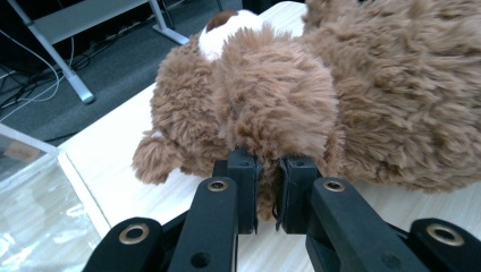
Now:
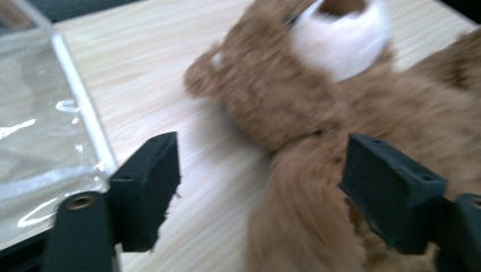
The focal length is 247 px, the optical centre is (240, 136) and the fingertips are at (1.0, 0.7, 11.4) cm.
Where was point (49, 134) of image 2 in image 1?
[64, 240]
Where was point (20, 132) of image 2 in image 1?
[41, 246]
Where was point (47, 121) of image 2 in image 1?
[60, 230]
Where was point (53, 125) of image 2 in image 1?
[66, 231]
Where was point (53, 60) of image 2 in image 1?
[61, 175]
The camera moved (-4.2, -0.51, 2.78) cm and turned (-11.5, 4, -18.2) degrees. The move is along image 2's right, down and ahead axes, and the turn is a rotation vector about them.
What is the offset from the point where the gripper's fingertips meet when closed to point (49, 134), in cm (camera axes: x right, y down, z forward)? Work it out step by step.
Match in image 1: (64, 240)
Lens distortion: small
With the camera's turn undone = (64, 240) rotated by (11.5, -4, 18.2) degrees = (28, 128)
Parallax in x = 28 − 49 = -21 px
Pixels from centre = 28 − 240 = -212 px
Depth = (focal length × move right − pixels from centre × move ahead) ÷ parallax = (247 × (-4.2) − (-212) × 2.78) ÷ (-21) = (-1037.4 − (-589.36)) ÷ (-21) = -448.04 ÷ (-21) = 21.3 cm
Right of the camera ≈ -16.6 cm
Down from the camera ≈ -0.1 cm
Offset = (right, down, depth) − fingertips = (-16.6, -0.1, 21.3) − (1.0, 0.7, 11.4) = (-17.6, -0.8, 9.9) cm
Between the fingers? no
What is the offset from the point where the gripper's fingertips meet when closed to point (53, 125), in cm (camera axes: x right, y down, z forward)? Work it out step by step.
Match in image 1: (66, 231)
Lens distortion: small, but the point shifts too little to triangulate reliably
Estimated depth ≈ 21.4 cm
Right of the camera ≈ -16.4 cm
Down from the camera ≈ -0.9 cm
Offset = (right, down, depth) − fingertips = (-16.4, -0.9, 21.4) − (1.0, 0.7, 11.4) = (-17.4, -1.6, 10.0) cm
Between the fingers? no
